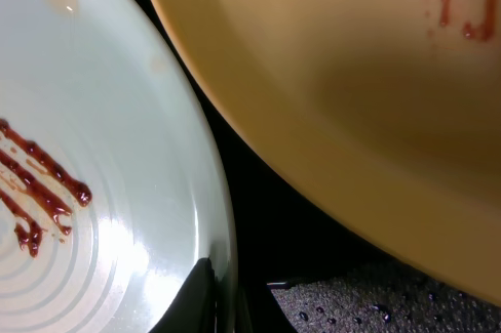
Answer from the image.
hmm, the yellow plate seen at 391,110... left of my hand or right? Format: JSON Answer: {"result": "right"}
